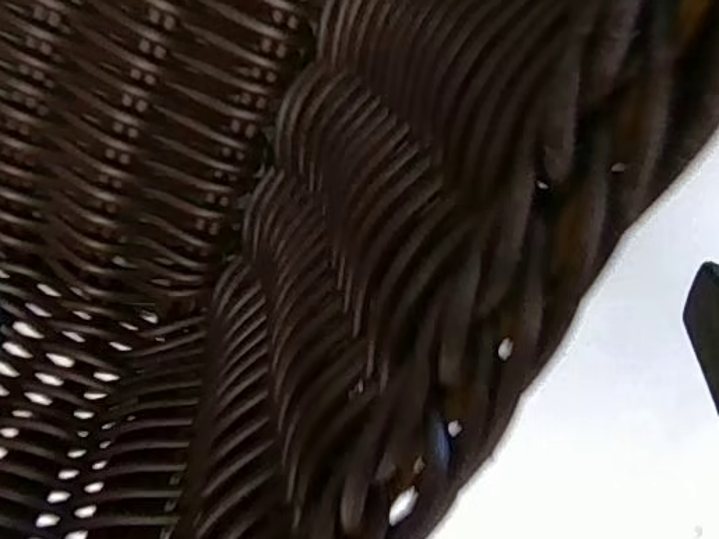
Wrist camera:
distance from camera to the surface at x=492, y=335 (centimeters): 13
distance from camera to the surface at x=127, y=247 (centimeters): 23
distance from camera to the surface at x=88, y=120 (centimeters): 22
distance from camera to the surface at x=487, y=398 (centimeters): 13
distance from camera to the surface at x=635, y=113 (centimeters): 12
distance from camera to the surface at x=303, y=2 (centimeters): 21
